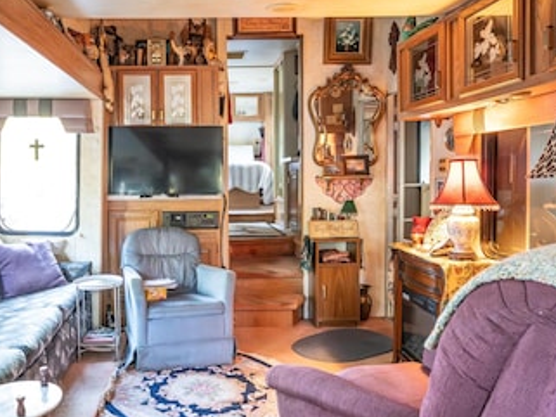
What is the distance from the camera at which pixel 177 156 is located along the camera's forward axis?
4564mm

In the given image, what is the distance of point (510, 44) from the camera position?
8.01ft

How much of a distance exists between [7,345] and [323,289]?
288cm

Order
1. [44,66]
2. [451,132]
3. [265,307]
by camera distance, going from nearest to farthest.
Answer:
1. [44,66]
2. [451,132]
3. [265,307]

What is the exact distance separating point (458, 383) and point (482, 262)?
5.76ft

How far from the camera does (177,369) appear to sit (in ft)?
12.0

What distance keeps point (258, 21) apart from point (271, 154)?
293cm

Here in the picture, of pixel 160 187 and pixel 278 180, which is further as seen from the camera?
pixel 278 180

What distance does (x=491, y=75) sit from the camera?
2.60 meters

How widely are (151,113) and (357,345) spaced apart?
2.60 metres

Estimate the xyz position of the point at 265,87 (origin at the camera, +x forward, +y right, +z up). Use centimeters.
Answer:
(824, -24, 190)

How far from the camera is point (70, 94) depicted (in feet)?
12.8

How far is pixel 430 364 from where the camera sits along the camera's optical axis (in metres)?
2.26

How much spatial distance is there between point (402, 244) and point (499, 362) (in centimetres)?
231

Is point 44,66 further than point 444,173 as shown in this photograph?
No

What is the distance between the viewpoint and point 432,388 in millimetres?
1602

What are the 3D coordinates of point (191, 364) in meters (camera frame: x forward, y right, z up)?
(3.69, -0.63, -1.11)

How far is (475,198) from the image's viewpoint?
3142 mm

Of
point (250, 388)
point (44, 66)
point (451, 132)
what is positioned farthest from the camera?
point (451, 132)

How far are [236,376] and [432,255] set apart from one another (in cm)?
150

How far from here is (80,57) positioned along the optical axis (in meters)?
3.37

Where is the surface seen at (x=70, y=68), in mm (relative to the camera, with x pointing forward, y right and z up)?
(3076, -1297, 874)

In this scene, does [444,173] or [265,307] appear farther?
[265,307]
